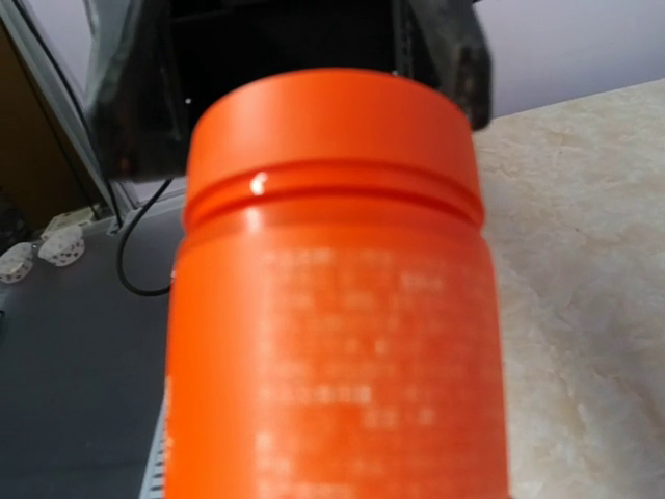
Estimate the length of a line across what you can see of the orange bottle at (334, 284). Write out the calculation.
Actual span ≈ 4.5 cm
Endpoints: (175, 284), (493, 284)
Span in pixels = 493 − 175 = 318 px
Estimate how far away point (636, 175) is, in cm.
48.7
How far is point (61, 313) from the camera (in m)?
0.61
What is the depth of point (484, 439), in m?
0.06
